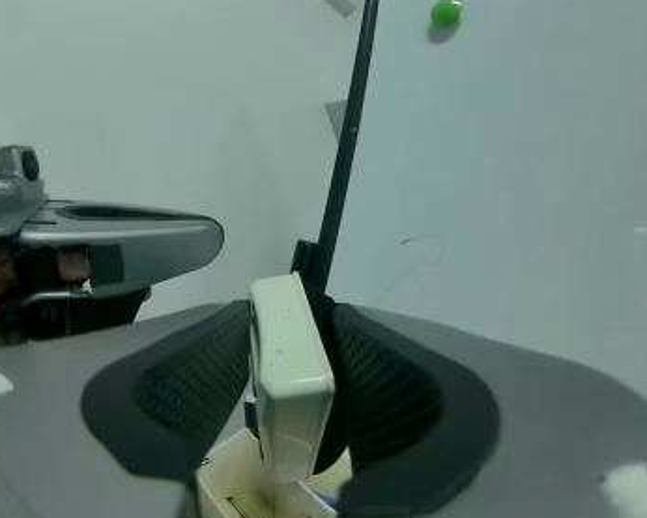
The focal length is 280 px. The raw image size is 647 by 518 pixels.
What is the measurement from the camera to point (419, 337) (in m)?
0.085

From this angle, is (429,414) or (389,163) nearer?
(429,414)

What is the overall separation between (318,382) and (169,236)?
0.312 ft

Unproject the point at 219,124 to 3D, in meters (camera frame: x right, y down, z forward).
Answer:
(-0.319, -0.396, 0.751)

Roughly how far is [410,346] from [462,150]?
165 mm

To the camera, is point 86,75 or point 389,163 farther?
point 86,75

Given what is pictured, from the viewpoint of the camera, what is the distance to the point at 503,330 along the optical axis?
0.172 metres

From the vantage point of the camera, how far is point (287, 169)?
0.955 meters

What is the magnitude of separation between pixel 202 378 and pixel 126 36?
0.881m

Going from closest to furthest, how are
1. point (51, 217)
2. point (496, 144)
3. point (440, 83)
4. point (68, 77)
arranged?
point (51, 217), point (496, 144), point (440, 83), point (68, 77)

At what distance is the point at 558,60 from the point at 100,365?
0.905 feet

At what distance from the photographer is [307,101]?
3.074 feet

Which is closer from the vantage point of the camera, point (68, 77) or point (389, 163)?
point (389, 163)

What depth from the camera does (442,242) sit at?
0.199 m

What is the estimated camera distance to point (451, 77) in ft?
0.608

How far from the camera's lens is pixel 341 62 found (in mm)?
998

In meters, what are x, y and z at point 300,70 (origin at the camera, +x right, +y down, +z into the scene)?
(-0.081, -0.689, 0.879)

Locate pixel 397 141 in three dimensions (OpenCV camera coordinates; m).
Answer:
(0.064, -0.096, 0.221)

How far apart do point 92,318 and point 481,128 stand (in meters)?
0.291

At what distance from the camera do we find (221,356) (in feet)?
0.327

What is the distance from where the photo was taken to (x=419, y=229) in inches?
8.28

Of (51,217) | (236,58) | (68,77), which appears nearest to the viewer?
(51,217)

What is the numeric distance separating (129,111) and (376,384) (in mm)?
826
